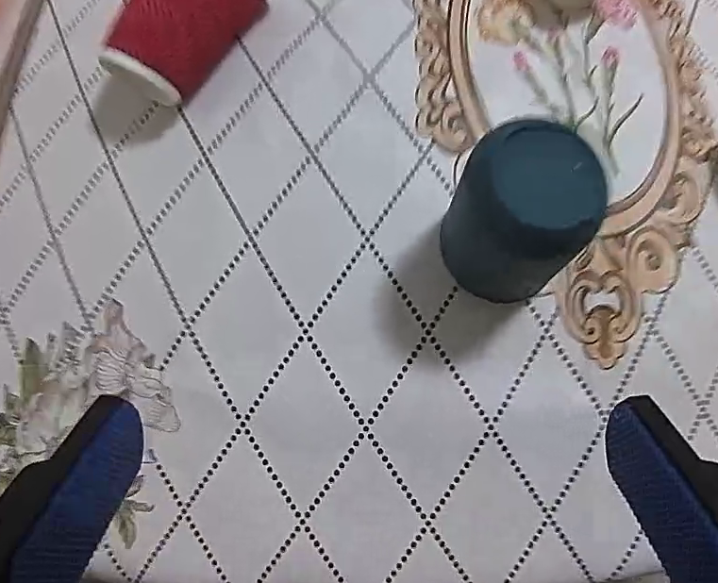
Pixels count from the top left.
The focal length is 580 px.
The spot at 532,168 is how far from the camera? Roughly is fine. Tell me briefly. The camera is 23 centimetres from the spot at 532,168.
Can you tell how far the spot at 433,378 is from the camera? Roughly is fine. Tell me briefly. Its depth is about 32 centimetres.
Distance, the spot at 296,171 to the spot at 563,560? Roughly is fine. Tell me briefly. About 28 centimetres apart.
What is the distance between the camera and the spot at 555,301? Roughly is fine. Tell me briefly. I'd estimate 32 centimetres.
When you look at this picture and think about how far things are from the camera, which would you say is nearer, the spot at 563,560 or the spot at 60,233? Tell me briefly. That's the spot at 563,560.
What's the camera's distance to the spot at 296,171? Roughly is fine. Tell me briefly. The camera is 34 centimetres from the spot at 296,171.
